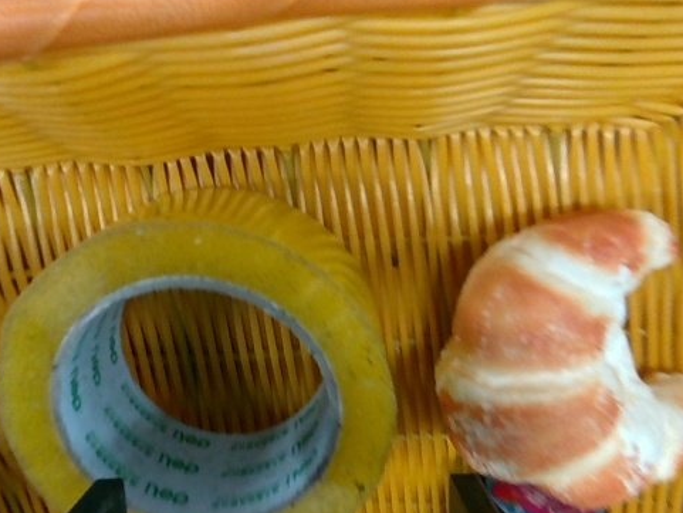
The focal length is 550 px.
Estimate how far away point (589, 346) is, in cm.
15.1
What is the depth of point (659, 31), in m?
0.120
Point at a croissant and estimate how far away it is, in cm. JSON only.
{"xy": [564, 353], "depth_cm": 15.0}
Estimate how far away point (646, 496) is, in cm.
20.8
